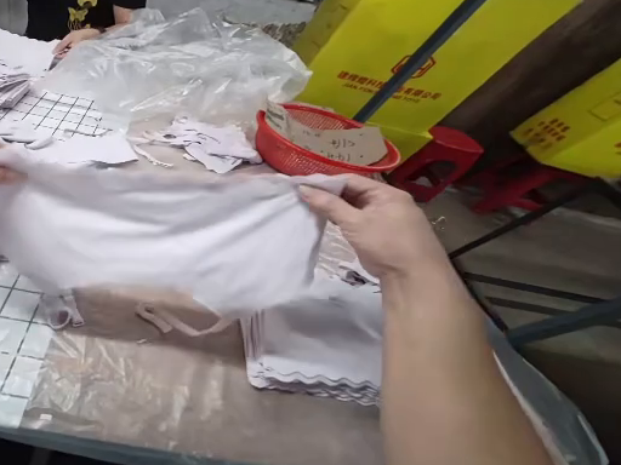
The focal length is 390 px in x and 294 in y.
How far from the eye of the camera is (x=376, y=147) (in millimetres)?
1009

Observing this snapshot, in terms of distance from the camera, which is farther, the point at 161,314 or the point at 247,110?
the point at 247,110

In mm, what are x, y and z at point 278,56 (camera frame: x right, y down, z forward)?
(-64, -531, 914)

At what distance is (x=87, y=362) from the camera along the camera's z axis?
14.46 inches

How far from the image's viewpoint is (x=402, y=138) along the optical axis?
2.196 m

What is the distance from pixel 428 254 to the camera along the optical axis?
332 millimetres

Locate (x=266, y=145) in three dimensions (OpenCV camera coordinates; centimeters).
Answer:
(-8.5, -24.5, 85.5)

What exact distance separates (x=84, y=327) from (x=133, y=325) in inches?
2.31

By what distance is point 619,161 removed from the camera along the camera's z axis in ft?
8.031

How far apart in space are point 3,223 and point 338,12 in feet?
5.816

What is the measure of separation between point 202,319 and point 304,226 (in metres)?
0.222

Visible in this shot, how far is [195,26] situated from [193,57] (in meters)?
0.197

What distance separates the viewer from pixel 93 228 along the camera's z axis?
293mm

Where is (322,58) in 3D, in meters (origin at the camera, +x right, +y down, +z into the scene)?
(0.047, -0.917, 1.668)

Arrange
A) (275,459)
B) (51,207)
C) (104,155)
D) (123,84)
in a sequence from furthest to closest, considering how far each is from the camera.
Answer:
(123,84)
(104,155)
(275,459)
(51,207)

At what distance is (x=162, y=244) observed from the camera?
1.061ft

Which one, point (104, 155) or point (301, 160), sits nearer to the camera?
point (104, 155)

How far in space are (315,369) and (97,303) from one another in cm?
26.1

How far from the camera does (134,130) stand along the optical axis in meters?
0.741

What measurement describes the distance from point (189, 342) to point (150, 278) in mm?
175

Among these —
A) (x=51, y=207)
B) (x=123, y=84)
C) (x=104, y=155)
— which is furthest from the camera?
(x=123, y=84)

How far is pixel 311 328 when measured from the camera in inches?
19.96

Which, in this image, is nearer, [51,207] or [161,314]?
[51,207]
